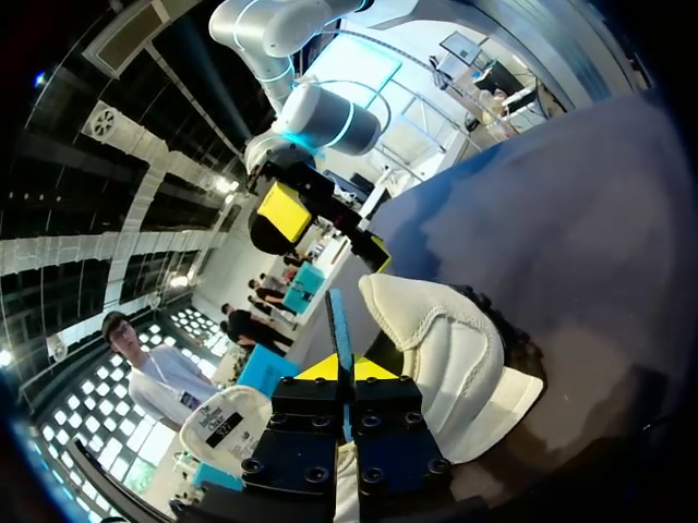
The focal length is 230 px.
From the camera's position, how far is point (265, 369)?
51.7 cm

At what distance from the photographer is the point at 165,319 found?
5691mm

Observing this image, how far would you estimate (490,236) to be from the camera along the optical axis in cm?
21.8

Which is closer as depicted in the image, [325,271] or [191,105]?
[325,271]

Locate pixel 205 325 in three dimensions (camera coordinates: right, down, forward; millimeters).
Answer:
(-4644, 1912, 6368)

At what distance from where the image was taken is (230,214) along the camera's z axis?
6312mm

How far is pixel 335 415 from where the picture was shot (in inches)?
2.77

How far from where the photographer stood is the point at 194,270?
6.280m

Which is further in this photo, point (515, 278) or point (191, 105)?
point (191, 105)

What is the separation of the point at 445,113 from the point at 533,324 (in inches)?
141.07

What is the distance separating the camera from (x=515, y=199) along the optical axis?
0.658 feet

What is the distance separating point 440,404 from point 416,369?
0.95 inches

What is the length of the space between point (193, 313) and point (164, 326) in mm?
1201

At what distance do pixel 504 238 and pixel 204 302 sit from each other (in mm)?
8073

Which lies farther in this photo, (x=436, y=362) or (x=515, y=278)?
(x=515, y=278)

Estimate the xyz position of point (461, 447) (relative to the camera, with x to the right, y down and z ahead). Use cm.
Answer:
(6.9, 10.9, 9.4)

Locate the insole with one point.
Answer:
(337, 323)

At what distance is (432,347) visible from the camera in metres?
0.091
